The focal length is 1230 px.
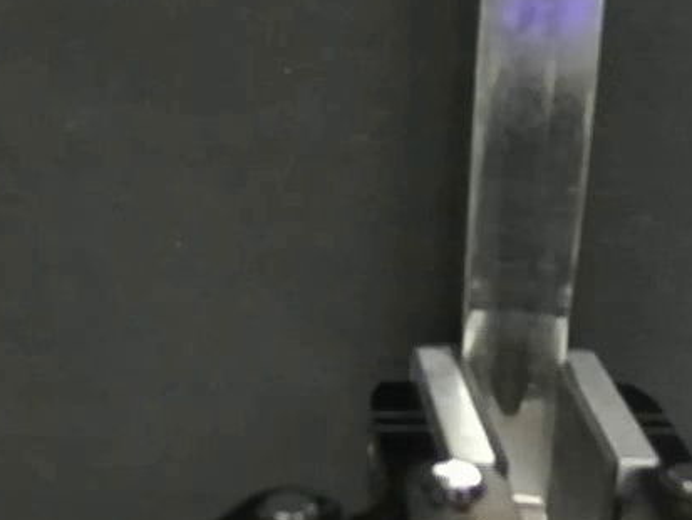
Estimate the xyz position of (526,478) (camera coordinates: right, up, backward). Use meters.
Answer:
(0.024, -0.029, -0.165)

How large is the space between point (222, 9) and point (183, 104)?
15mm

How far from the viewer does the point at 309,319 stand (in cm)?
18.9

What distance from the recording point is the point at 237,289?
18.8 centimetres

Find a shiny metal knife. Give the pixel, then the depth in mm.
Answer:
(538, 121), 156 mm

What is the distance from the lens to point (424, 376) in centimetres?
16.3

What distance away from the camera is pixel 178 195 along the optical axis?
184 millimetres

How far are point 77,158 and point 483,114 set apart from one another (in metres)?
0.063

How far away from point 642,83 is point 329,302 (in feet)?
0.184

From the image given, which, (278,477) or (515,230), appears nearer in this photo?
(515,230)

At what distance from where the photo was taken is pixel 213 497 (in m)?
0.198

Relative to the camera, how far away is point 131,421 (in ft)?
0.637

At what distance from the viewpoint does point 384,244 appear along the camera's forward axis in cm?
18.6

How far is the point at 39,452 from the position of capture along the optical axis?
19.6 cm

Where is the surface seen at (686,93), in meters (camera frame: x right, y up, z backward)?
(0.049, 0.024, -0.180)

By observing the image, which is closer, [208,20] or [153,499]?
[208,20]
